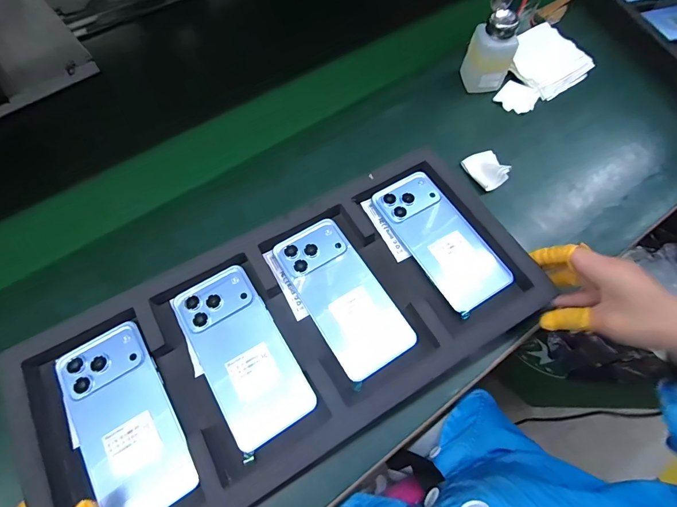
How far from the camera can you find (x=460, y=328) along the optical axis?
1.162 ft

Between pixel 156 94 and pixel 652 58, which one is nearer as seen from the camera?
pixel 652 58

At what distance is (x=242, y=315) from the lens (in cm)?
36.2

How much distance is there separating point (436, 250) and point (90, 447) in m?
0.365

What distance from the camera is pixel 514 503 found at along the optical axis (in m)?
0.245

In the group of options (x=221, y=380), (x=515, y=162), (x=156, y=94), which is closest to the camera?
(x=221, y=380)

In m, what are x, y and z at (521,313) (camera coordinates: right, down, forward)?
(0.173, 0.057, 0.346)

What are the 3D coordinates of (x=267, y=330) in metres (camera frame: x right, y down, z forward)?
(-0.069, 0.074, 0.356)

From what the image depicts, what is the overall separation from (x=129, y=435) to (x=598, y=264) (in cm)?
43.7

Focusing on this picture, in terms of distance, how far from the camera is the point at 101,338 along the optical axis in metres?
0.347

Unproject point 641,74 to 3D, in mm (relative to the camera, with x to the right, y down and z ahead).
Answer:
(462, -274, 560)

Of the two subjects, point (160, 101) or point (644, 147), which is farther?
point (160, 101)

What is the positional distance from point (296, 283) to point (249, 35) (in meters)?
1.084

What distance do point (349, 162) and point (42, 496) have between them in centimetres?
44.9

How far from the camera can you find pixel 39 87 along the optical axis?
0.544 m

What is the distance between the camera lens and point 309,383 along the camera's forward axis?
33.2 centimetres

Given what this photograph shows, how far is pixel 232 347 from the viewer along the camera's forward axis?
34.9 centimetres

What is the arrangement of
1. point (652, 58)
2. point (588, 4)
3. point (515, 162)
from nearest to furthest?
point (515, 162)
point (652, 58)
point (588, 4)

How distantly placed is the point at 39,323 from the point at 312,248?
30.2cm

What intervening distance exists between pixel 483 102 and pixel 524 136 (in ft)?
0.269

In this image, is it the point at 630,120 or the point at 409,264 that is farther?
the point at 630,120

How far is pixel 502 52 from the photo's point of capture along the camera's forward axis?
1.652ft

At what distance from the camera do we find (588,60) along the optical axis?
54.8 cm
